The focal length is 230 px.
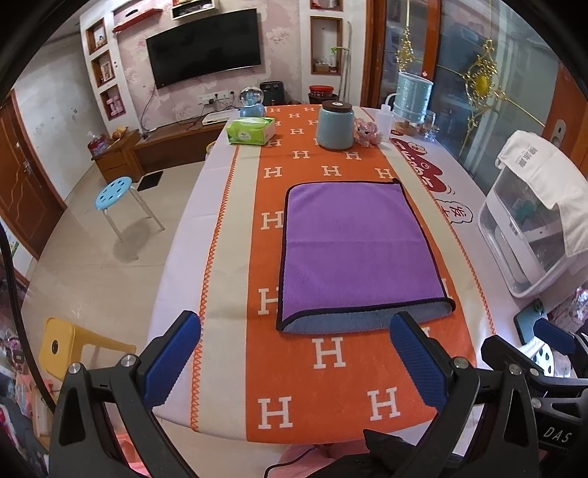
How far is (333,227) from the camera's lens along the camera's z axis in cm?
43.4

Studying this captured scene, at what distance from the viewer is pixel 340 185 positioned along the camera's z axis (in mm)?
510

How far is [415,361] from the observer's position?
0.260ft

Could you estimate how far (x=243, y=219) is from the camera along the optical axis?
0.461 meters

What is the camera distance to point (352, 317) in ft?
1.021

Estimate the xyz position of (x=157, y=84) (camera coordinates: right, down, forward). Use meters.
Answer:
(-1.377, -1.674, 1.526)

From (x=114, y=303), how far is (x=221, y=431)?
4.735ft

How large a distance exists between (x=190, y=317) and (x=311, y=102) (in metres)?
2.070

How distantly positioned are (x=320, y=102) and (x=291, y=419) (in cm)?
202.9

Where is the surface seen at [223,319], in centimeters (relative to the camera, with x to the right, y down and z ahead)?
(-10.8, 11.0, 33.1)

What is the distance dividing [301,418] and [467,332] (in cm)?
31.0

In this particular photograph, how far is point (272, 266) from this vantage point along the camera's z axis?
390 millimetres

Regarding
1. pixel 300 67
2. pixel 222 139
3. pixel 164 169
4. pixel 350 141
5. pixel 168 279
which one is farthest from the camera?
pixel 164 169

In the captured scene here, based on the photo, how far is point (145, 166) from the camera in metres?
1.955

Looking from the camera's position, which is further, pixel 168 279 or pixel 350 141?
pixel 350 141

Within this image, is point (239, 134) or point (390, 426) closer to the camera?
point (390, 426)

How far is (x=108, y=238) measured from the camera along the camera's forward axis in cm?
148.6

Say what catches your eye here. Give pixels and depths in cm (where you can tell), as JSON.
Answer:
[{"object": "blue stool", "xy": [114, 191], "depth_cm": 107.8}, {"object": "yellow stool", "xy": [59, 349]}, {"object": "orange H-patterned runner", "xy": [327, 368], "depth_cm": 28.3}, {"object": "green tissue pack", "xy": [251, 131], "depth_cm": 62.5}, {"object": "blue jar", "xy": [335, 127], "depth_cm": 56.7}, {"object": "purple towel", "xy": [353, 246], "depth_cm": 40.4}]
